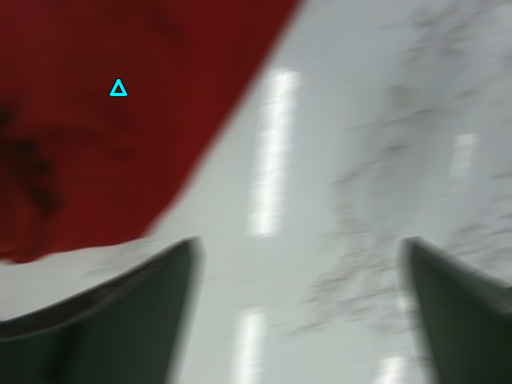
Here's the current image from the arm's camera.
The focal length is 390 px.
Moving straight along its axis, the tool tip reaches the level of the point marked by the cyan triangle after 13.5 cm.
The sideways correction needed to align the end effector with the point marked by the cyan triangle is 11.7 cm to the left.
